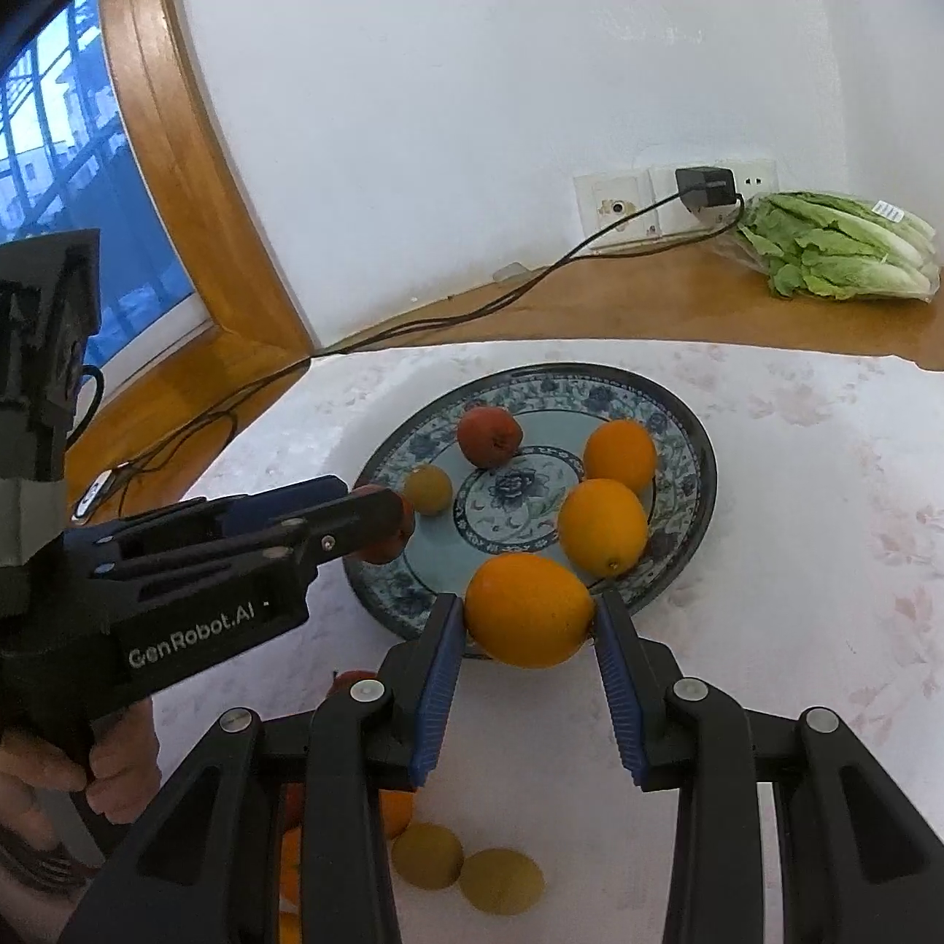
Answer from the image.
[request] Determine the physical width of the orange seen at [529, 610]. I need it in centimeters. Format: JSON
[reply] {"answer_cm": 3.4}
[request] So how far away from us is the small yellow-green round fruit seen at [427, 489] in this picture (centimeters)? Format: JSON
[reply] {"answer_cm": 20.7}
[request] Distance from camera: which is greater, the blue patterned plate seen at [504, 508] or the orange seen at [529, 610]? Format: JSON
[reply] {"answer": "blue patterned plate"}
